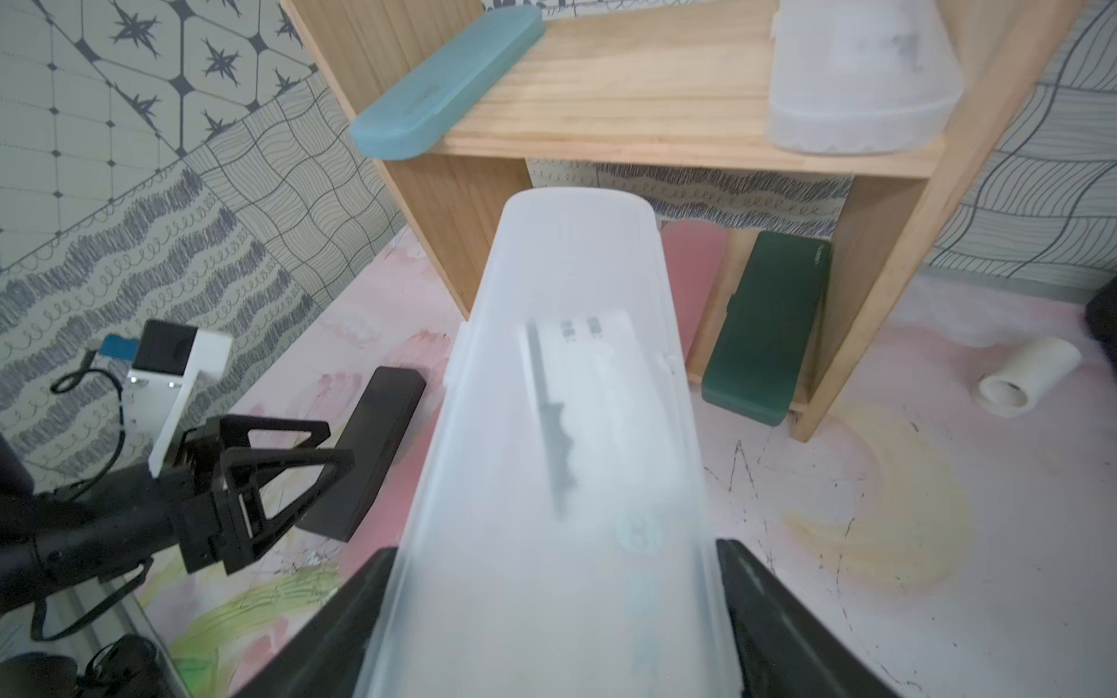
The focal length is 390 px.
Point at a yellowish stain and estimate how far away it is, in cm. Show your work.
Position in the image: (877, 532)
Opposite edges: (853, 576), (922, 436)
Span in the image = sqrt((922 - 853)**2 + (576 - 436)**2) = 156 px
Actual span ~ 14.2 cm
Depth = focal length * actual span / span in the image = 390 * 14.2 / 156 = 35.5 cm
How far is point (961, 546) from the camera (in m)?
0.311
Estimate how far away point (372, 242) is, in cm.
77.7
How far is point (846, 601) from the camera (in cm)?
30.8
